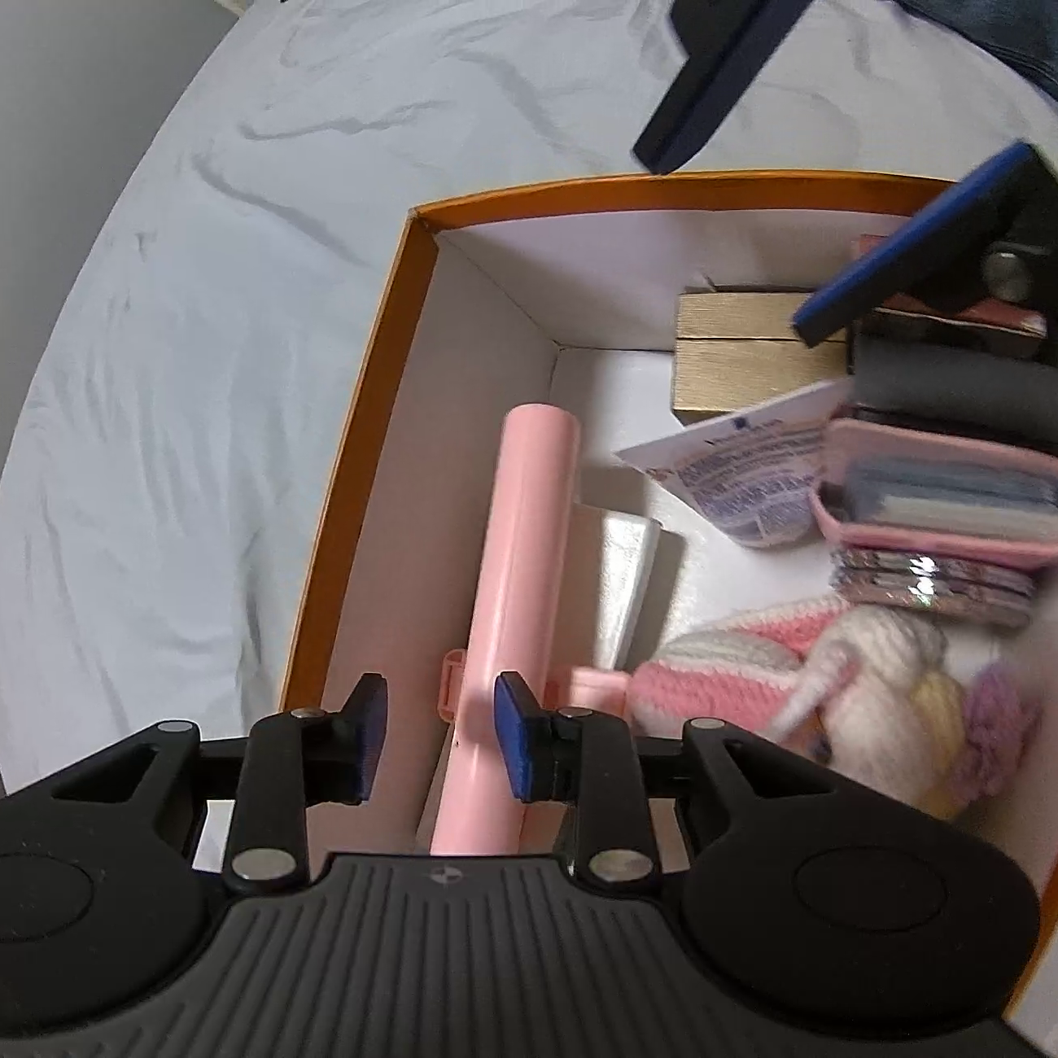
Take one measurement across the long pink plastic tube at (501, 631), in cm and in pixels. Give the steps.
True size ≈ 2.6 cm
Endpoints: (471, 626), (552, 640)
Size in pixels = √((552 - 471)² + (640 - 626)²) = 82 px
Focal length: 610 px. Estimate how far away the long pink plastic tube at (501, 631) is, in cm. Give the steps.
Depth = focal length × true size / size in pixels = 610 × 2.6 / 82 = 19.3 cm
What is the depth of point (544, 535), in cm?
19.1
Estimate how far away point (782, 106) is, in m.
0.221
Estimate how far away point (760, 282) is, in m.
0.165
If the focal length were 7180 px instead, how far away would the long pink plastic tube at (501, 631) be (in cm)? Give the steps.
Depth = focal length × true size / size in pixels = 7180 × 2.6 / 82 = 227.7 cm
